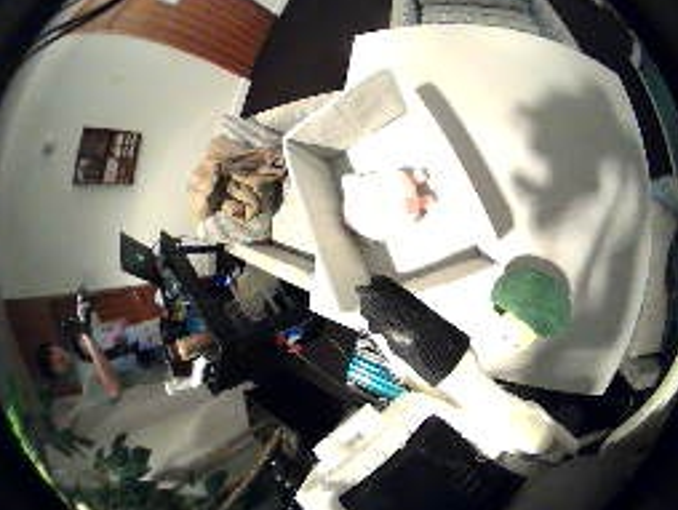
Tell me whether pixel (383, 102) is closer to the camera than pixel (209, 415). (Y/N)
Y
Pixel (326, 409) is further than pixel (230, 158) by how much? Roughly is fine. Use a full sentence.
Seen from the camera, pixel (326, 409) lies further off than pixel (230, 158) by about 474 millimeters.
Please tell me the depth of pixel (388, 73) as seen from the camera. Roughly is fine. Use a full sentence.
The image puts pixel (388, 73) at a depth of 241 millimeters.
What is the depth value of pixel (468, 92)? Roughly is fine. Use a full sentence.
The camera's distance to pixel (468, 92) comes out to 287 millimeters.
Camera distance of pixel (356, 265)? Roughly is fine. Use a full sentence.
Relative to the camera, pixel (356, 265) sits at a depth of 375 millimeters.
Find the real distance, not the image one, between pixel (468, 92) and pixel (230, 158). Roughly is fine. Use a full sentence.
Going straight from pixel (468, 92) to pixel (230, 158) covers 918 millimeters.
